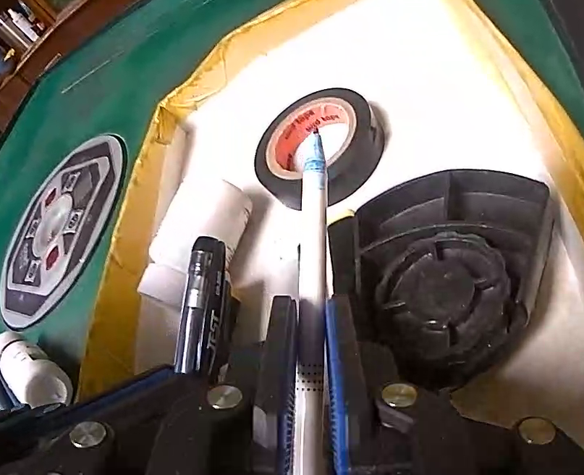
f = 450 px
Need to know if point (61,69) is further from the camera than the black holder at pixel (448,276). yes
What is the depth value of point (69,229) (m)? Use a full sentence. Point (69,229) sits 0.330 meters from the camera.
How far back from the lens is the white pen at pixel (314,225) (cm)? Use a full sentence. The white pen at pixel (314,225) has a depth from the camera of 13.8 centimeters.
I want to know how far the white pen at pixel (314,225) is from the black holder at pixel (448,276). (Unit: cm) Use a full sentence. The distance of the white pen at pixel (314,225) from the black holder at pixel (448,276) is about 4.4 centimeters.
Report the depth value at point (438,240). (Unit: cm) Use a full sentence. Along the camera's viewing axis, point (438,240) is 12.8 centimeters out.
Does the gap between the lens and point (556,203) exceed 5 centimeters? yes
